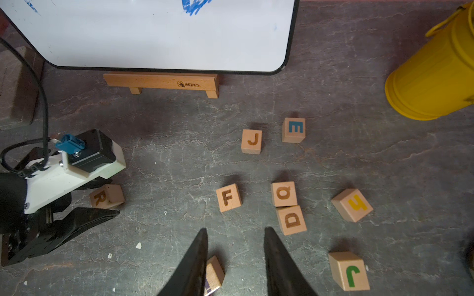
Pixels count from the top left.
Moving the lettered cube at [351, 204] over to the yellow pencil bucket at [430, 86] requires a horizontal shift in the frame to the right.
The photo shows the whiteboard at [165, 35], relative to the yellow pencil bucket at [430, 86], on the left.
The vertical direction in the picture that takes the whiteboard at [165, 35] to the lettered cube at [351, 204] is down.
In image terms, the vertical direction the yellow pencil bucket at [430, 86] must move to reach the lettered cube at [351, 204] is down.
